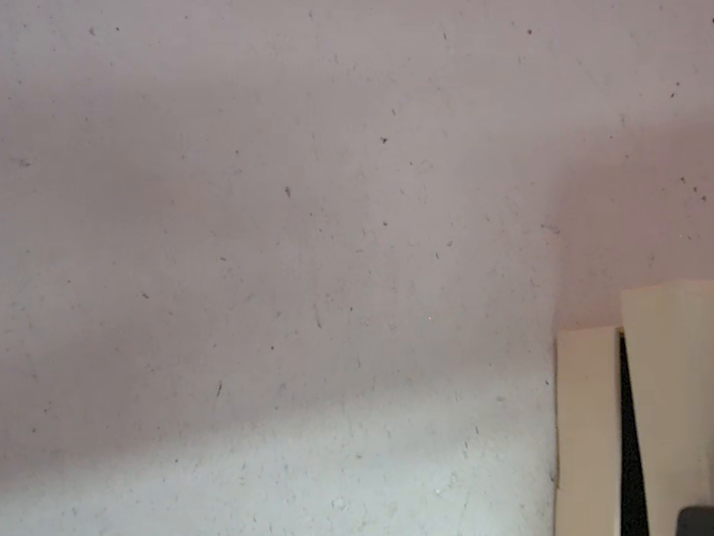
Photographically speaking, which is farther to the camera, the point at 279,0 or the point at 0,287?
the point at 279,0

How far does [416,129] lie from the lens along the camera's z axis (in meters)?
0.218

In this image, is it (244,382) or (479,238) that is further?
(479,238)

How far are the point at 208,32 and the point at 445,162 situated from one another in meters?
0.081

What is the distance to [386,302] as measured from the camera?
20.6 cm

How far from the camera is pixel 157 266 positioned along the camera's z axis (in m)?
0.190

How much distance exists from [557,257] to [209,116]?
120 millimetres

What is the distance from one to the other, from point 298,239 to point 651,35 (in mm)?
158

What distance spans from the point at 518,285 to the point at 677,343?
59mm

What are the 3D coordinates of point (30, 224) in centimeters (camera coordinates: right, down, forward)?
(-8.5, -1.0, 18.3)

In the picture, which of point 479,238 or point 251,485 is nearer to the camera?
point 251,485

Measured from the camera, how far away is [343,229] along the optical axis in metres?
0.206

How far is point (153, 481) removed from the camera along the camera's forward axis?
7.13 inches

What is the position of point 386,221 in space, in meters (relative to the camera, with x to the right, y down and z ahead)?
(0.010, -0.013, 0.210)

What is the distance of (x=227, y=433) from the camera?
188 millimetres

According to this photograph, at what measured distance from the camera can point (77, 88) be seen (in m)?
0.191

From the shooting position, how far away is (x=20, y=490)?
6.80 inches

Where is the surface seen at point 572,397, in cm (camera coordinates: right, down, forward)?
(7.0, 3.9, 21.0)

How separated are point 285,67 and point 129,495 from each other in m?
0.123

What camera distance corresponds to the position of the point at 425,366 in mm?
206

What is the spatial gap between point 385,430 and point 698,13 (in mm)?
199
